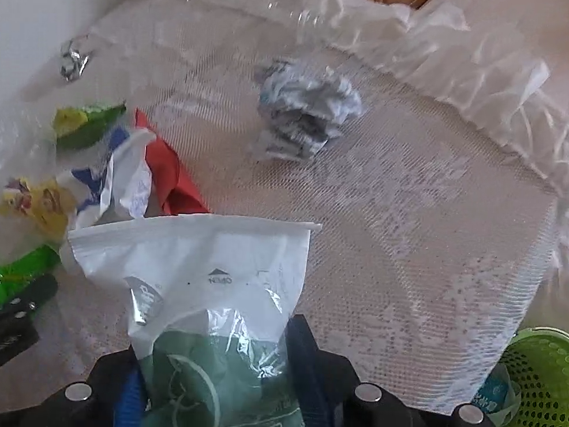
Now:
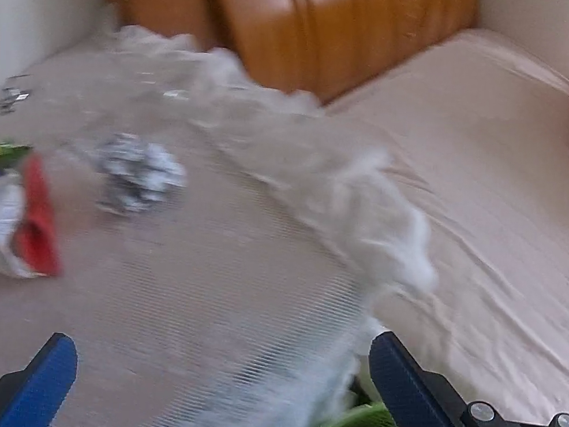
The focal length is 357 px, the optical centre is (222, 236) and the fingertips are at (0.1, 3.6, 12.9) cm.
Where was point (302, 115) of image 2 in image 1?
[450, 27]
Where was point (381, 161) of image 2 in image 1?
[543, 74]
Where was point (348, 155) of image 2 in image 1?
[518, 68]
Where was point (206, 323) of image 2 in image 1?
[447, 276]
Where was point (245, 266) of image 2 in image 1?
[466, 201]
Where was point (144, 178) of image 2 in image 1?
[327, 109]
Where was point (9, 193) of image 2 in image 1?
[137, 158]
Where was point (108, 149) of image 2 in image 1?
[275, 79]
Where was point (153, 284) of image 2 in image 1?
[368, 239]
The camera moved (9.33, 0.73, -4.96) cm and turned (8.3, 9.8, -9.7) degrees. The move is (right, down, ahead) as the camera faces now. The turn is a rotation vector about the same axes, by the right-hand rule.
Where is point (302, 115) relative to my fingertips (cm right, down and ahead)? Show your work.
Same point in image 1: (450, 27)
Lens distortion: too large to triangulate
Estimated depth ≈ 29.7 cm
Right of the camera ≈ 7.1 cm
Down from the camera ≈ -10.7 cm
From the fingertips = (right, down, depth) - fingertips = (7.1, -10.7, 29.7) - (0.1, 3.6, 12.9) = (7.0, -14.3, 16.8) cm
Between the fingers? no
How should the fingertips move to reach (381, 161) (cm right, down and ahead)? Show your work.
Same point in image 1: (543, 74)
Lens distortion: too large to triangulate
Estimated depth ≈ 26.0 cm
Right of the camera ≈ 12.7 cm
Down from the camera ≈ -6.0 cm
From the fingertips = (right, down, depth) - fingertips = (12.7, -6.0, 26.0) - (0.1, 3.6, 12.9) = (12.6, -9.6, 13.1) cm
Between the fingers? no
